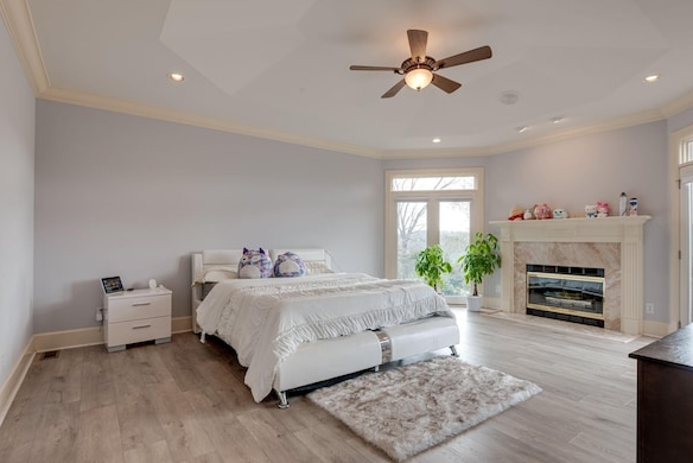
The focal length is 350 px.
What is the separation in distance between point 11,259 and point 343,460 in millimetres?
2866

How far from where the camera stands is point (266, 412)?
2.41 meters

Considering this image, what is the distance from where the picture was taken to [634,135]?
4436mm

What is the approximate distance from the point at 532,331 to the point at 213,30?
469cm

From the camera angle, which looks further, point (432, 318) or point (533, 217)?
point (533, 217)

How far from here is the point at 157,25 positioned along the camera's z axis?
2.73m

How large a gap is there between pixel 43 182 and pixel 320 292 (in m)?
3.16

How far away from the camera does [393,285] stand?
3480mm

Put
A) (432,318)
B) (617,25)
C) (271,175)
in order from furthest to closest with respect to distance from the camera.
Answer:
(271,175) > (432,318) > (617,25)

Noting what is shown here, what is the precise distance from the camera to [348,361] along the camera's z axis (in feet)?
9.07

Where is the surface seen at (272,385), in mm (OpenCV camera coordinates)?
(-522, 1089, 2508)

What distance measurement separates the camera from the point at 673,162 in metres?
4.06

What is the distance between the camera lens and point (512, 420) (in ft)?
7.37

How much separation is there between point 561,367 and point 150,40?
14.8ft

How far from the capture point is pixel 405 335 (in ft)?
10.2

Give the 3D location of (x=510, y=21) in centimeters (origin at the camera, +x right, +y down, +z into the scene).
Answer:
(125, -158, 268)

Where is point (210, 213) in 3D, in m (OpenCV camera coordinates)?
(-1.78, -0.24, 4.71)

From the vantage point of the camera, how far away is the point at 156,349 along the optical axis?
3.75 m

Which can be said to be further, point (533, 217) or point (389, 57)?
point (533, 217)

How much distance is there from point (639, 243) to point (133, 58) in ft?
19.3

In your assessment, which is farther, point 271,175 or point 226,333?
point 271,175

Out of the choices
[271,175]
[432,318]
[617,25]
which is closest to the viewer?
[617,25]

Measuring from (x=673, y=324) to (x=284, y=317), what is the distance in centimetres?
456
